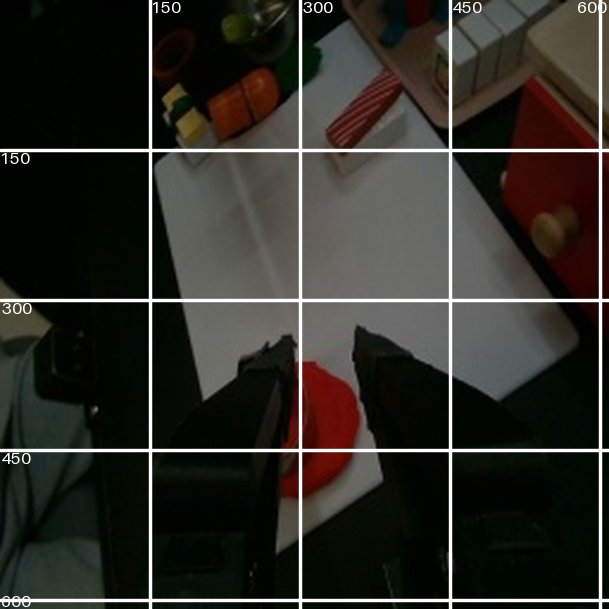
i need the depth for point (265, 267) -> 0.355 m
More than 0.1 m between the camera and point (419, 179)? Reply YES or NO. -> YES
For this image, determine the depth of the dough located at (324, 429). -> 0.275 m
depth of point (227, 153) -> 0.417 m
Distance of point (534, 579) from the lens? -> 0.063 m
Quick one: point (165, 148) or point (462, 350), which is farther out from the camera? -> Point (165, 148)
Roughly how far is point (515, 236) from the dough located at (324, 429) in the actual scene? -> 0.185 m
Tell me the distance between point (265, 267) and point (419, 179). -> 0.153 m
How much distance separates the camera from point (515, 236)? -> 0.289 m
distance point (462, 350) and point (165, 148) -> 0.384 m
